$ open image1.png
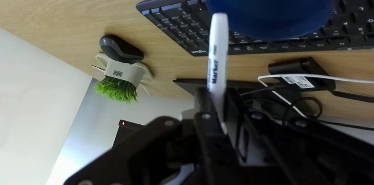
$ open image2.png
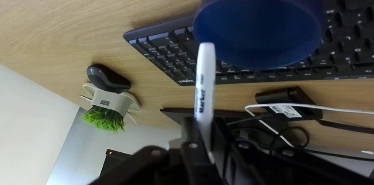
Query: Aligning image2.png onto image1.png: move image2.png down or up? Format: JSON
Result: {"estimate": "up"}
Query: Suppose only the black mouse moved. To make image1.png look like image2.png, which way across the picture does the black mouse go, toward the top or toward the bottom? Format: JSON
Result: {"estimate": "toward the bottom"}
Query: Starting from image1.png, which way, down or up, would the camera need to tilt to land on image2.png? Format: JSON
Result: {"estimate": "up"}
